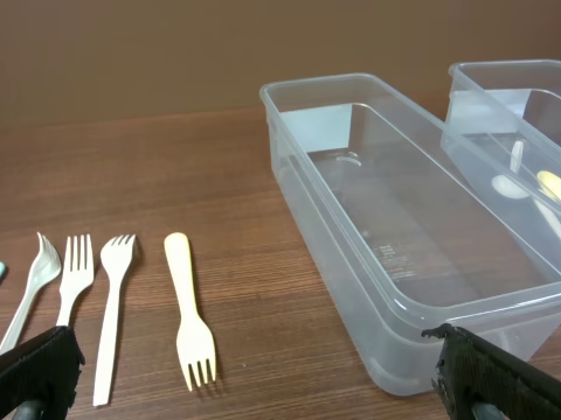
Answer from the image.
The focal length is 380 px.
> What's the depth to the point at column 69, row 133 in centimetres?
53.9 cm
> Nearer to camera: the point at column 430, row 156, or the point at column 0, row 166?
the point at column 430, row 156
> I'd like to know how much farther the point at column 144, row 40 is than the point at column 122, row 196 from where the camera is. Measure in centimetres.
9.9 cm
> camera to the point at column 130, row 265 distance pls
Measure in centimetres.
33.1 cm
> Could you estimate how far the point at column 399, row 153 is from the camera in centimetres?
39.1 cm
